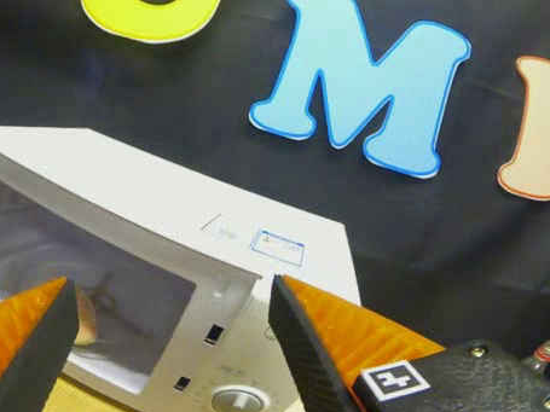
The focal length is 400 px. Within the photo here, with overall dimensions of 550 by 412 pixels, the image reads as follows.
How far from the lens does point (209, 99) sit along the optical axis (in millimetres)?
622

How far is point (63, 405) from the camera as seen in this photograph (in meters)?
0.292

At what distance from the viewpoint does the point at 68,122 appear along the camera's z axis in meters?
0.632

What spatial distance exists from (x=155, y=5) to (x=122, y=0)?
2.72 inches

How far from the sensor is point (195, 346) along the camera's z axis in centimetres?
26.3

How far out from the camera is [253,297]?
243 millimetres

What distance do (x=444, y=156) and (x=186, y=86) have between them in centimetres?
47.3

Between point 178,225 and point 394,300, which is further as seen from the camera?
point 394,300

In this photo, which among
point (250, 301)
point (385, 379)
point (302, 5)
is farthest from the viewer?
point (302, 5)

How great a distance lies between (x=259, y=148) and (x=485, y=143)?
41.3 centimetres

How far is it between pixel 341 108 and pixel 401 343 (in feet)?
1.837

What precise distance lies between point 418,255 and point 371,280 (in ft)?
0.315

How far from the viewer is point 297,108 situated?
0.620 meters

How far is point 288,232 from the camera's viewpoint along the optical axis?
382 mm

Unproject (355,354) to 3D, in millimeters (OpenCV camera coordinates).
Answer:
(27, 51, 108)

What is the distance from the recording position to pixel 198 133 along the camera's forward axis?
0.635 metres

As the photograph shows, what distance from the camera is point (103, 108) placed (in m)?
0.626

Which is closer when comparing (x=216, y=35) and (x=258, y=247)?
(x=258, y=247)

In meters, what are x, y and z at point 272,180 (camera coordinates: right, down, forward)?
(-0.004, -0.048, 0.650)

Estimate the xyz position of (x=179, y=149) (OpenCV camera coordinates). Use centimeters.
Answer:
(-16.4, -11.0, 64.1)

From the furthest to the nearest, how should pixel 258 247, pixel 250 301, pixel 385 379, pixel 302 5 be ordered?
pixel 302 5
pixel 258 247
pixel 250 301
pixel 385 379

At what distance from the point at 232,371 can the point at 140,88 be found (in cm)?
56.0
